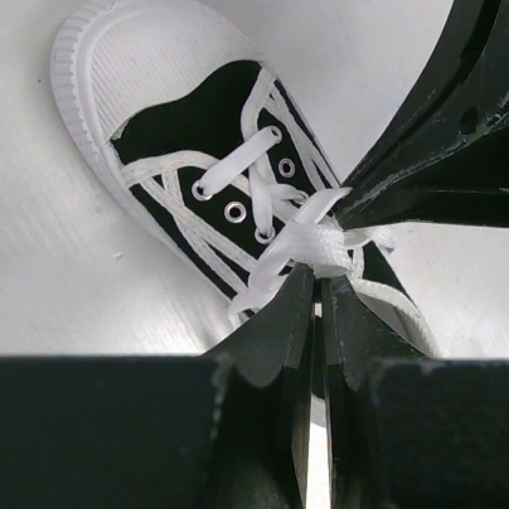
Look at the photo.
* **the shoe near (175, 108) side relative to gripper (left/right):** left
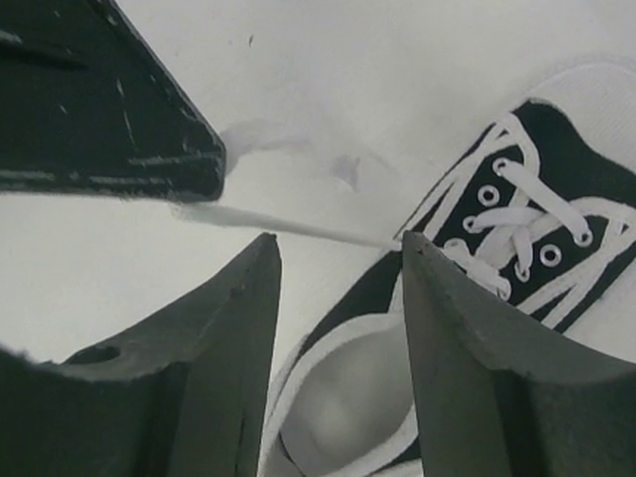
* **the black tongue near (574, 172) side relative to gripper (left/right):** right
